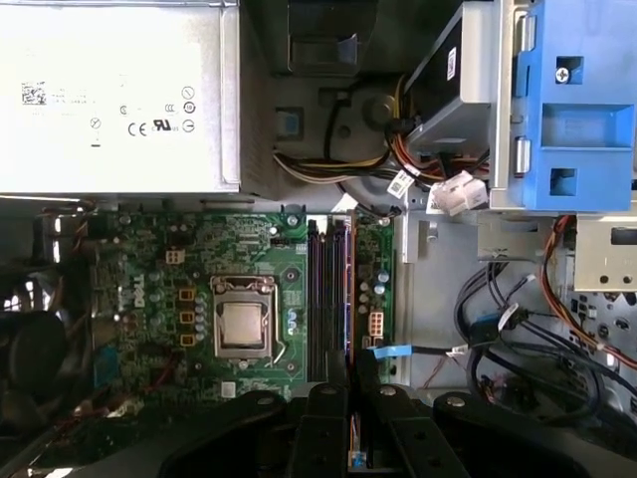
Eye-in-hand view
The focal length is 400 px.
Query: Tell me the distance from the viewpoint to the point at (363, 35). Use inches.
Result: approx. 6.5 inches
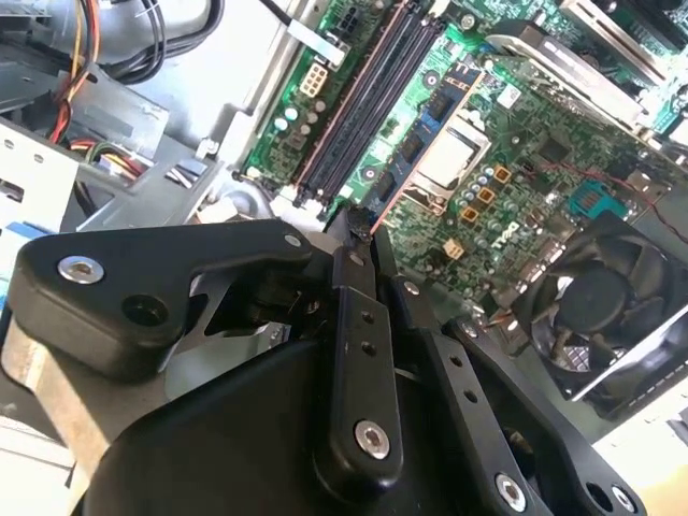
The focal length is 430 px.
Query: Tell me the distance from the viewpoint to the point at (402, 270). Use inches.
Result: approx. 13.9 inches
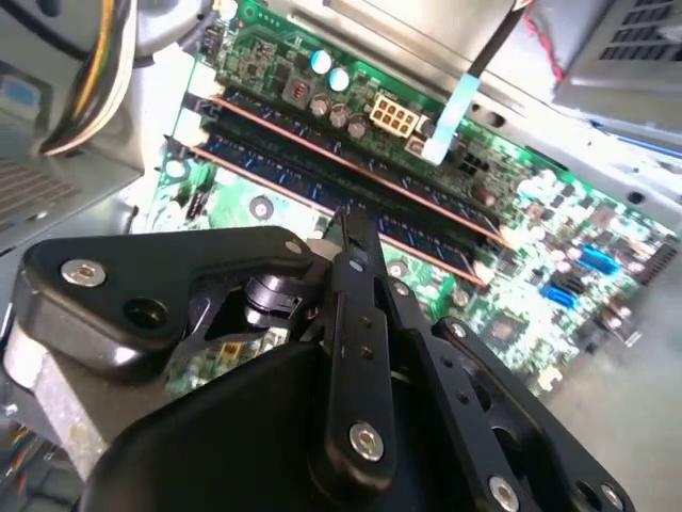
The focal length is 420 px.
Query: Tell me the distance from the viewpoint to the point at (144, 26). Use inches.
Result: approx. 7.1 inches
